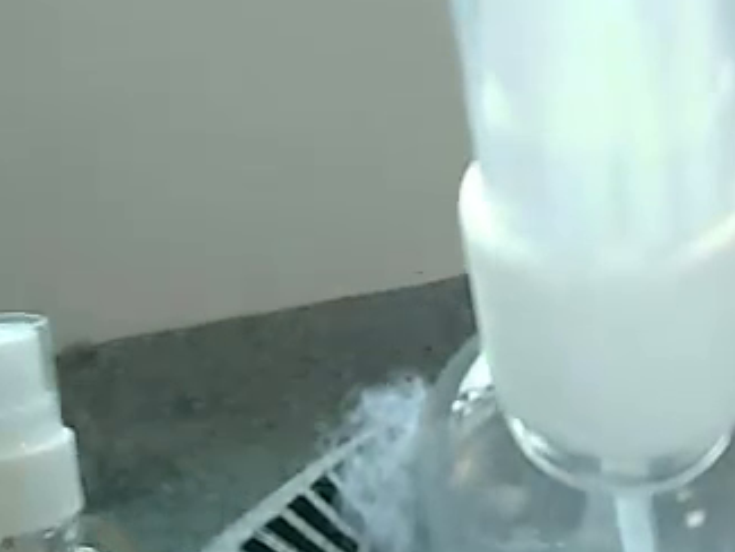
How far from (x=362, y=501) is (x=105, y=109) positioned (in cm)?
33.9

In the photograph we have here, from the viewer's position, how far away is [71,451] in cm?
22.6

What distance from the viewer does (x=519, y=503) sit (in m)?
0.10

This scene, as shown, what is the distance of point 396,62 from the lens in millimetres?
431

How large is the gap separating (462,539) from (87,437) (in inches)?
13.77

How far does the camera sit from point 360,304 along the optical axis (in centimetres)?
48.6

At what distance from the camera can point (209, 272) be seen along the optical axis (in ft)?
1.51

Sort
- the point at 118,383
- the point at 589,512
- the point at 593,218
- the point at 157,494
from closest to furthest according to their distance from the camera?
the point at 593,218, the point at 589,512, the point at 157,494, the point at 118,383

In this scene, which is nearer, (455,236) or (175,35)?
(175,35)

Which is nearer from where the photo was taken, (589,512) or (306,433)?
(589,512)

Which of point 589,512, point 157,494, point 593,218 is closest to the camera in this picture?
point 593,218

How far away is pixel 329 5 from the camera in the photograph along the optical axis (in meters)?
0.41

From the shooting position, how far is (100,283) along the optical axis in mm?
454

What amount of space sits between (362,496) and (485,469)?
0.051 ft

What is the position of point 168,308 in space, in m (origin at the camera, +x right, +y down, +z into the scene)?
(-0.087, 0.014, 0.465)

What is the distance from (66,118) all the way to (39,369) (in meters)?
0.22

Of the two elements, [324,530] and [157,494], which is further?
[157,494]

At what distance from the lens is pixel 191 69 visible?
0.42 meters

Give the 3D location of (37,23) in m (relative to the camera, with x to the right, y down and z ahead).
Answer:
(-0.122, -0.094, 0.399)

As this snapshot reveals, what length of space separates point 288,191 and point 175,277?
62mm

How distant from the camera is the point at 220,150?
1.431 ft

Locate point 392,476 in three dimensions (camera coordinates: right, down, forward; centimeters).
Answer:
(0.3, 2.1, 11.0)

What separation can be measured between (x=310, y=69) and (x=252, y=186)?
57 mm
